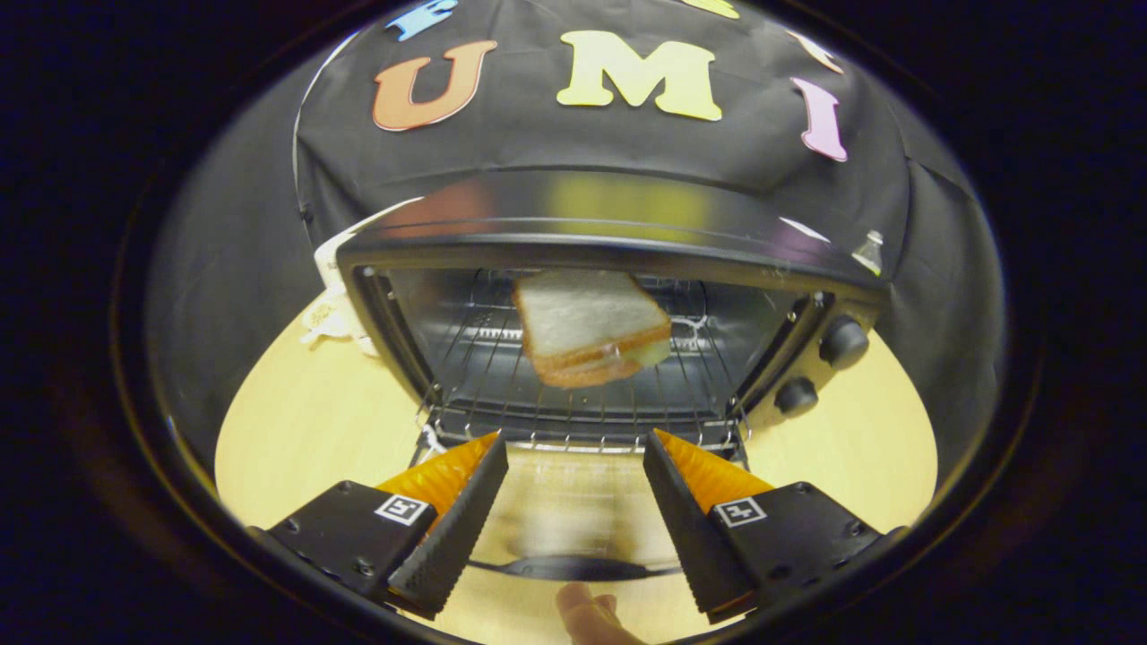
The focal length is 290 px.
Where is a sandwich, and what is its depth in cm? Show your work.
Pixel: (590, 327)
Edge pixels: (523, 337), (663, 310)
Size in the image = √((663 - 523)² + (337 - 310)²) = 143 px
Real size ≈ 10.6 cm
Distance = focal length · real size / size in the image = 290 · 10.6 / 143 = 21.5 cm
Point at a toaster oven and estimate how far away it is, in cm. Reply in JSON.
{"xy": [609, 260], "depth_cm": 11.4}
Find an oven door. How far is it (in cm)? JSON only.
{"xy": [564, 511], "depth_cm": 18.6}
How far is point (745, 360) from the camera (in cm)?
19.2
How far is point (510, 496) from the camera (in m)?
0.194
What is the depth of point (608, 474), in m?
0.217
